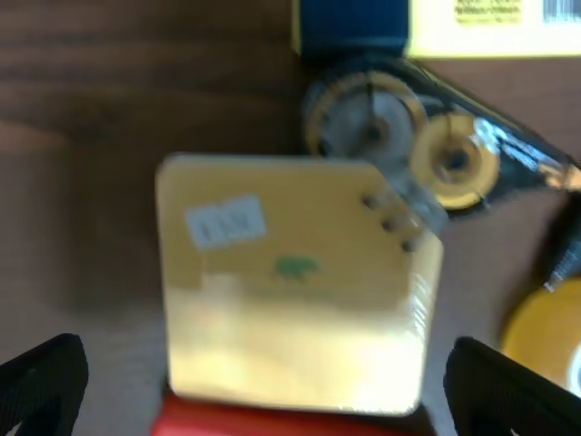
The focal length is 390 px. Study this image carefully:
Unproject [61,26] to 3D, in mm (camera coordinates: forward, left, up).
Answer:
(123, 75, 63)

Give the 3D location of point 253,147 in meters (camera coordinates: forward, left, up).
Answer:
(0.131, 0.013, 0.024)

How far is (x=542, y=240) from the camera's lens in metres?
0.142

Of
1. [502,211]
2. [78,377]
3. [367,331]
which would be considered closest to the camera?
[78,377]

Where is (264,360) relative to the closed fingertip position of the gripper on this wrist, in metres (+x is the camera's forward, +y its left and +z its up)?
(0.026, 0.001, -0.010)

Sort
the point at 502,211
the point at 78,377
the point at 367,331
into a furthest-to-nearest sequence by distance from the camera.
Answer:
the point at 502,211
the point at 367,331
the point at 78,377

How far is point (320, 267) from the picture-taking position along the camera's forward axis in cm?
11.2

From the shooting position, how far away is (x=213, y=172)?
10.4 cm

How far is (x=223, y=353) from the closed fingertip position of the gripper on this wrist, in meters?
0.029

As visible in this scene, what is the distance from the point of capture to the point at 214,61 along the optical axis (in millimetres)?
128

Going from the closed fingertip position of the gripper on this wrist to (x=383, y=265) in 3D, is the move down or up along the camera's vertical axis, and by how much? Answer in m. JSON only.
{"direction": "up", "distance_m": 0.020}

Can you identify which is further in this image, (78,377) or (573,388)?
(573,388)

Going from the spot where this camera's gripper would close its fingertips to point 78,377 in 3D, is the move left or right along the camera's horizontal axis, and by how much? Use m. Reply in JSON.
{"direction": "left", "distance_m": 0.044}

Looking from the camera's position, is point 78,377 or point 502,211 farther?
point 502,211

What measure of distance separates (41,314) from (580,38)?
7.69 inches

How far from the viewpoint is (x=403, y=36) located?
0.385 ft

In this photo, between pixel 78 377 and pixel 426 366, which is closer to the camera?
pixel 78 377

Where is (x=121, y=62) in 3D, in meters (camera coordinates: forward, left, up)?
(0.126, 0.056, 0.051)

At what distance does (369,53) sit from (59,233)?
0.117 metres

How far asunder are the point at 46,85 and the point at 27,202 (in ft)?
0.131

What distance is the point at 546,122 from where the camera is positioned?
13.9 centimetres

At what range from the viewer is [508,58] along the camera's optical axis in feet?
0.444

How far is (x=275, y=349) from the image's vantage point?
0.392ft

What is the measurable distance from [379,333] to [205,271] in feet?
0.180

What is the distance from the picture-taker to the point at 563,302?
0.135 m

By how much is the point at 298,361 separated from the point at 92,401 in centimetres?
7.7

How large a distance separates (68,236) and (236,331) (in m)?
0.067
